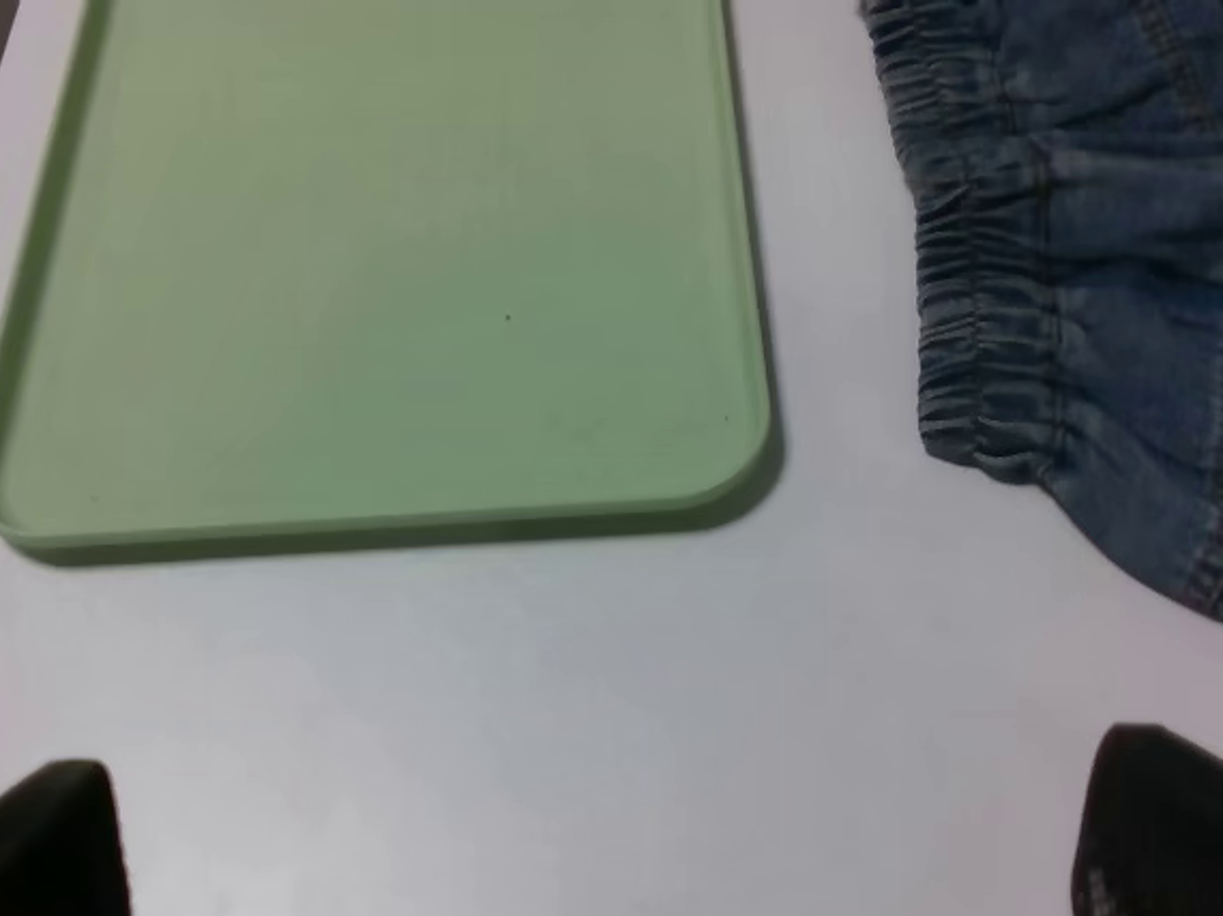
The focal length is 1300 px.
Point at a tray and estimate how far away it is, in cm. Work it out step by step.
Location: (387, 277)
Edge pixels: (16, 282), (758, 282)
Span in the image = 758 - 16 = 742 px
Physical span ≈ 25.4 cm
Depth = focal length × physical span / span in the image = 1300 × 25.4 / 742 = 44.5 cm
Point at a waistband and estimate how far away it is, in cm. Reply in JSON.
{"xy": [983, 275], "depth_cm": 41.3}
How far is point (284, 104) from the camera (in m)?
0.491
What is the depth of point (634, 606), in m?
0.372
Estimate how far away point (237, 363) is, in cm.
42.8
